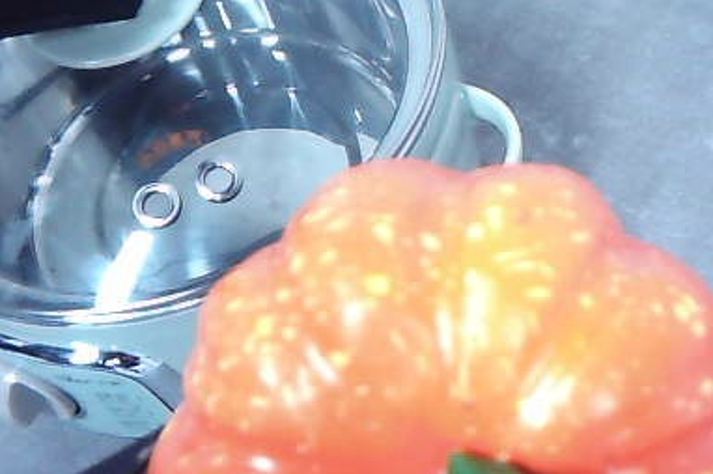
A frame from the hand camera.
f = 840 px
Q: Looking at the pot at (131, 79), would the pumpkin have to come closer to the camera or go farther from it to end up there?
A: farther
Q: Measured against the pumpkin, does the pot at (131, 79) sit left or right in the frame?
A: left
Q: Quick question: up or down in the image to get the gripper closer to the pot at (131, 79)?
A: up
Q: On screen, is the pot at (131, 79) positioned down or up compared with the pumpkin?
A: up
